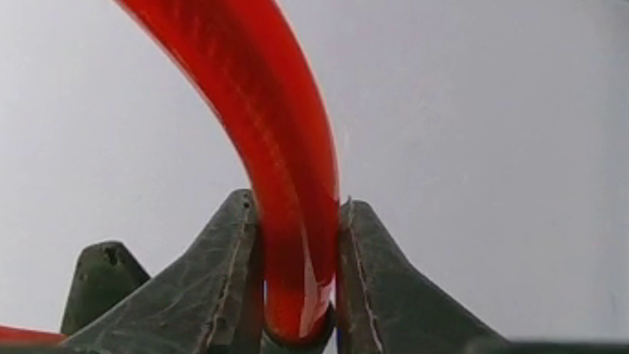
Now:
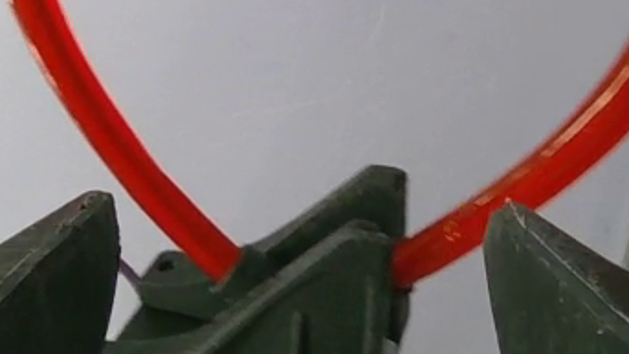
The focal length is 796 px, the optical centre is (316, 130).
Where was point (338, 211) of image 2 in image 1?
moved
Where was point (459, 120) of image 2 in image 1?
[441, 223]
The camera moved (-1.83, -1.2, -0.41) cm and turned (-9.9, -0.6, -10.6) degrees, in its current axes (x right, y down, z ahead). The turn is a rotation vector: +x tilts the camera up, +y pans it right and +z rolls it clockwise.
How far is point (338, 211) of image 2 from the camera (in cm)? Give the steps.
Same point in image 1: it moved, so can't triangulate
Depth ~ 24.2 cm
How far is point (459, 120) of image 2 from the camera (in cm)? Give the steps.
Same point in image 1: (441, 223)
Lens distortion: small
Without the rotation = (441, 223) rotated by (9.9, 0.6, 10.6) degrees = (442, 108)
Disparity in x = 442 - 459 = -17 px
Pixels from centre = 442 - 316 = 126 px
Depth = (focal length * move right - pixels from centre * move ahead) / disparity = (796 * (-1.83) - 126 * (-0.41)) / (-17) = (-1456.68 - (-51.66)) / (-17) = -1405.02 / (-17) = 82.6 cm
